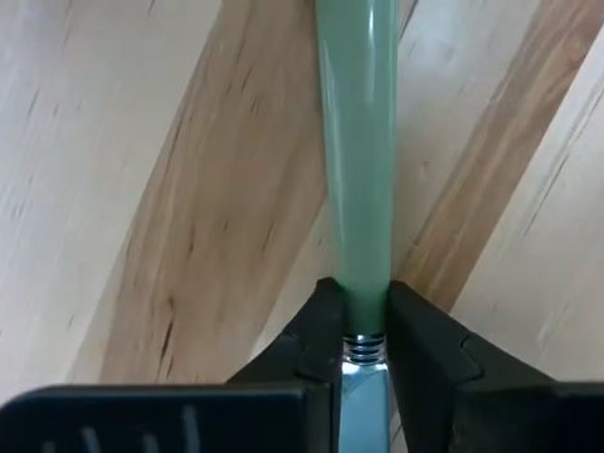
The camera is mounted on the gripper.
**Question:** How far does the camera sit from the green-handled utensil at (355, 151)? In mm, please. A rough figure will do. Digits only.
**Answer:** 84

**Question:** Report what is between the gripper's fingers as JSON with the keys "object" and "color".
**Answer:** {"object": "slim item with a glossy handle and a shiny metal part", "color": "green and silver"}

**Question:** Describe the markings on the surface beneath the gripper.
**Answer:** The surface has wood grain with light and darker brown bands and small dark streaks running diagonally.

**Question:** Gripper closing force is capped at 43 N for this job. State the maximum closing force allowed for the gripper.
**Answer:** The gripper's closing force is capped at 43 N.

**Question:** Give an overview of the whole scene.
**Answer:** A black two-fingered gripper reaches in from the bottom of the view, on either side of a slim object with a glossy green handle and a shiny metal part. Behind it is a wooden surface made of pale and brown strips running diagonally.

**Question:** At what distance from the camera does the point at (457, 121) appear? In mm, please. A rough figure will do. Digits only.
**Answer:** 89

